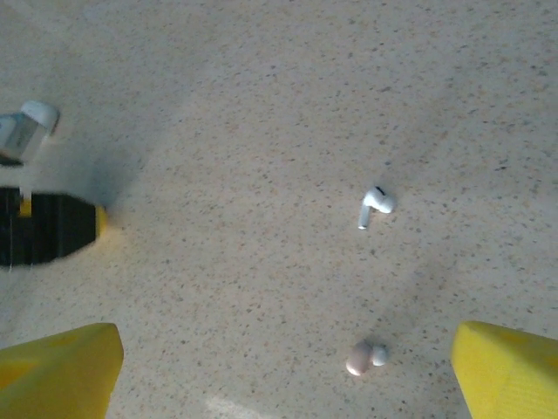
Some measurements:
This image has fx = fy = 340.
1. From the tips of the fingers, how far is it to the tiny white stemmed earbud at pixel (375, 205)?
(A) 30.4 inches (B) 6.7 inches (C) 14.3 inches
B
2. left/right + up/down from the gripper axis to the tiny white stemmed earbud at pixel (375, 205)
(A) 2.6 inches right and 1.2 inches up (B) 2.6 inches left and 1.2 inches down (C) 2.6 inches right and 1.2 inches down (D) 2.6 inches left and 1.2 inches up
C
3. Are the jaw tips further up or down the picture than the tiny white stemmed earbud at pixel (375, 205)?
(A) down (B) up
A
